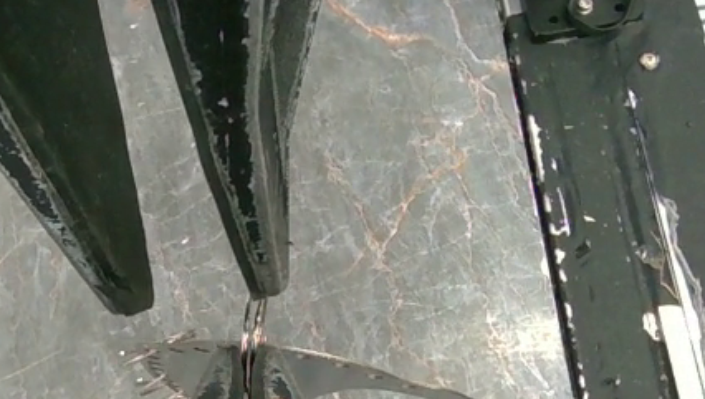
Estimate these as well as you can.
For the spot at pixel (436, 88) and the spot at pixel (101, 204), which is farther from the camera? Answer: The spot at pixel (436, 88)
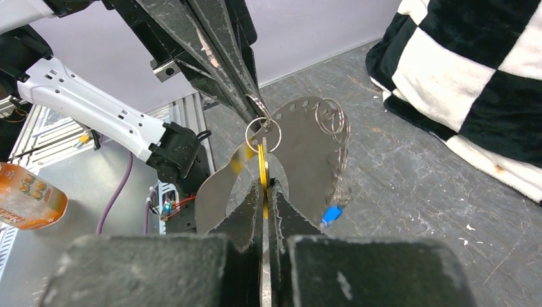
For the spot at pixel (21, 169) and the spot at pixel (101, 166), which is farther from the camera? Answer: The spot at pixel (101, 166)
